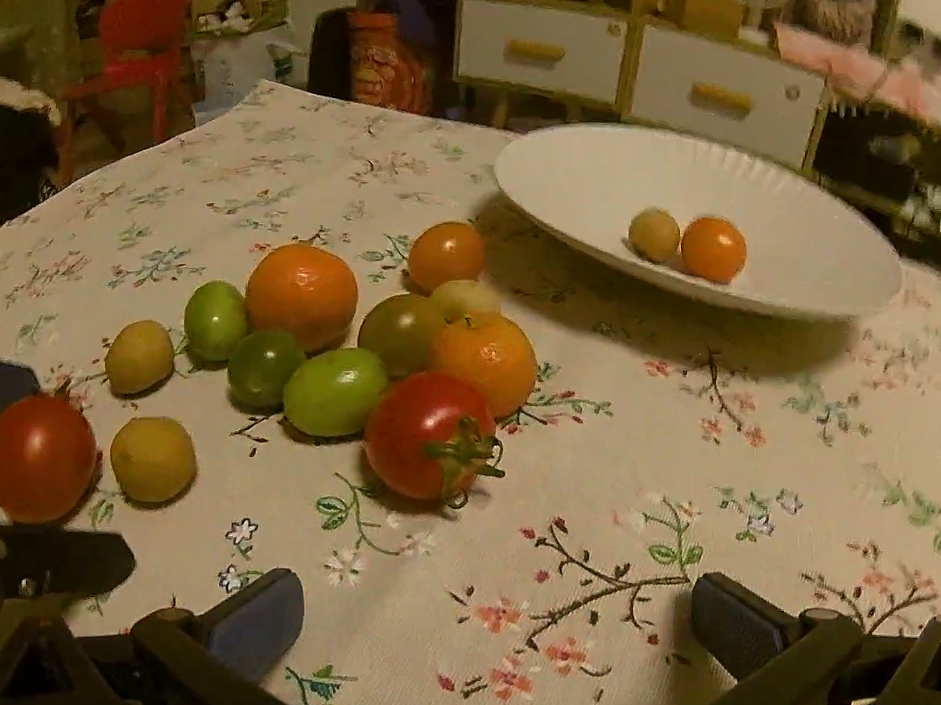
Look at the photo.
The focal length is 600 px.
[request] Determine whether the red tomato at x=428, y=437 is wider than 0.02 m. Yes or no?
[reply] Yes
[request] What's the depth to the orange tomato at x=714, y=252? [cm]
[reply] 25.2 cm
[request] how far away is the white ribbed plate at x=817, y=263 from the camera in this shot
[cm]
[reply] 26.9 cm
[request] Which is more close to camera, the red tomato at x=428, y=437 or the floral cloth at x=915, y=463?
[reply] The red tomato
